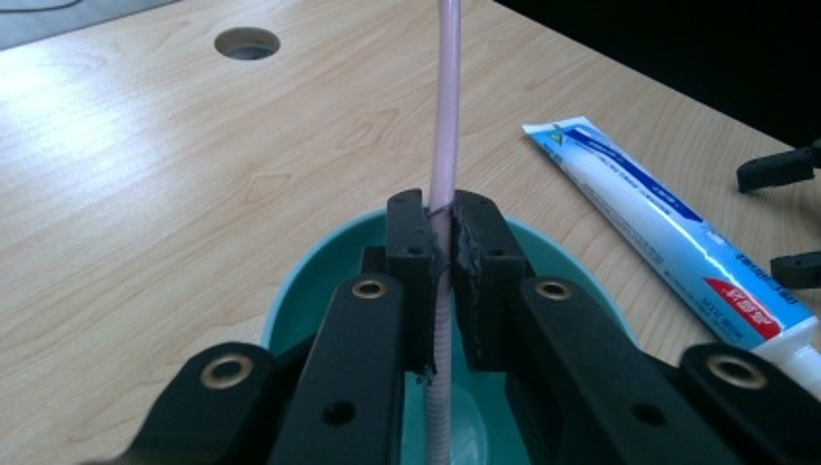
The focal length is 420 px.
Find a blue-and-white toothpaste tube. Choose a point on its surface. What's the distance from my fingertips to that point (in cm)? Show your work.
Where the fingertips would meet: pixel (448, 240), depth ≈ 11.2 cm
Blue-and-white toothpaste tube: pixel (748, 309), depth ≈ 20.1 cm
Ahead = object depth − fingertip depth = 20.1 − 11.2 = 8.9 cm
Right of the fingertips ≈ 15.3 cm
Down from the fingertips ≈ 3.5 cm
Distance = √(ahead² + right² + down²) = √(8.9² + 15.3² + 3.5²) = 18.0 cm
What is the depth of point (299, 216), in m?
0.23
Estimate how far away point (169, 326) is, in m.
0.19
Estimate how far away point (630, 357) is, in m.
0.06
